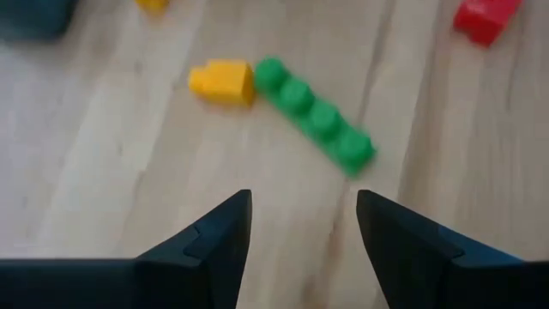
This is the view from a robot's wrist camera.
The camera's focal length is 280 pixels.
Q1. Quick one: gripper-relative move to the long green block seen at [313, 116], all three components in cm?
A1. right 1.9 centimeters, then up 1.0 centimeters, then forward 12.6 centimeters

